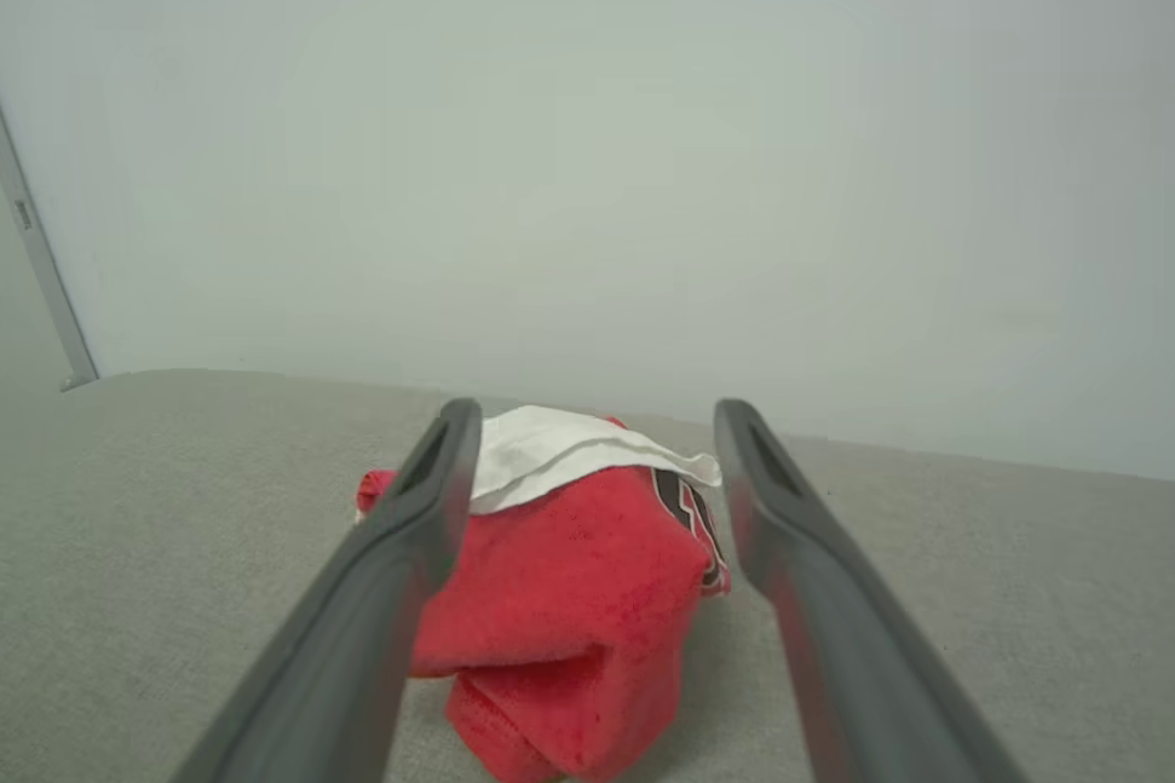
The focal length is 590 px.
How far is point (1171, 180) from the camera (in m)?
0.453
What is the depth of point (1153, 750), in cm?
21.2
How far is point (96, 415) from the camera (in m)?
0.511
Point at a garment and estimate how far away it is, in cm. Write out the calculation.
Position in the image: (554, 622)
Edge pixels: (500, 779), (631, 466)
Size in the image = √((631 - 500)² + (779 - 466)²) = 339 px
Real size ≈ 11.8 cm
Depth = focal length · real size / size in the image = 590 · 11.8 / 339 = 20.5 cm
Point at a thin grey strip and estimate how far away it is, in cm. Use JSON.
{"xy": [33, 223], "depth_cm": 82.9}
